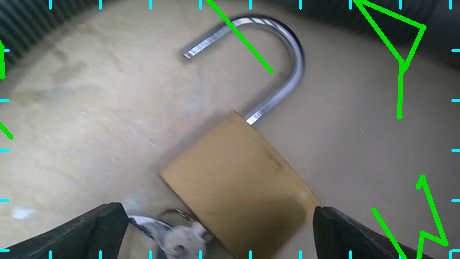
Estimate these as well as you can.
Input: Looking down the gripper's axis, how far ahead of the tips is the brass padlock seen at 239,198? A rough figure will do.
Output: 13 millimeters in the pointing direction.
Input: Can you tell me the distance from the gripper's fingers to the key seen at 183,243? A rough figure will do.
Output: Distance is 28 millimeters.
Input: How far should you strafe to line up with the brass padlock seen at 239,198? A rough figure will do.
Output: 10 millimeters to the right, approximately.
